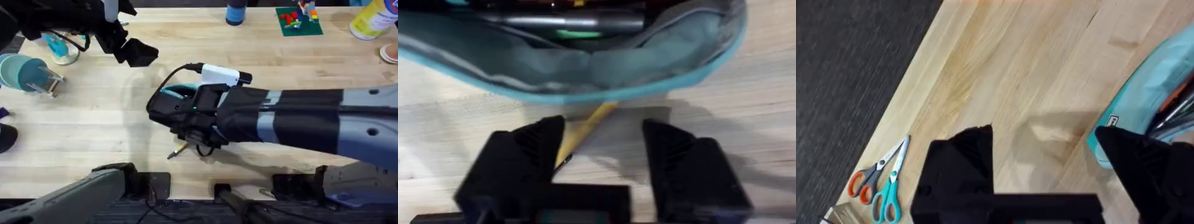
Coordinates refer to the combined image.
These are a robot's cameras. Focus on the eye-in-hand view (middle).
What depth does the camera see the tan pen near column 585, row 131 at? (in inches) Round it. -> About 8 in.
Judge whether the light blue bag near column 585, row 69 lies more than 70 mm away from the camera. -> yes
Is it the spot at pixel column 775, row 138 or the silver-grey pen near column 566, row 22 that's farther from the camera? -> The more distant is the spot at pixel column 775, row 138.
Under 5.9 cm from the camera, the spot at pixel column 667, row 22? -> no
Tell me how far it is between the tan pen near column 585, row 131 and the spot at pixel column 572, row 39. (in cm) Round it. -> My estimate is 9 cm.
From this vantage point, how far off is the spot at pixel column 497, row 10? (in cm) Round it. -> 13 cm or so.
